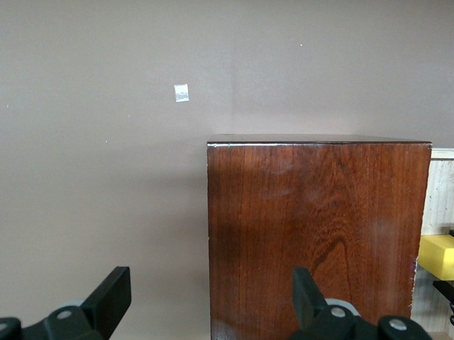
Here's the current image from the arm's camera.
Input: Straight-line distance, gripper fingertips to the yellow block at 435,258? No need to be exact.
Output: 40 cm
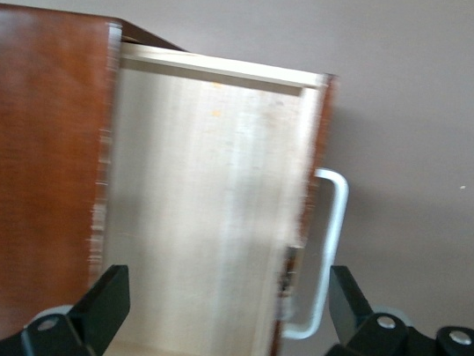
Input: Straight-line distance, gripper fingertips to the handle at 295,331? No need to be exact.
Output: 21 cm
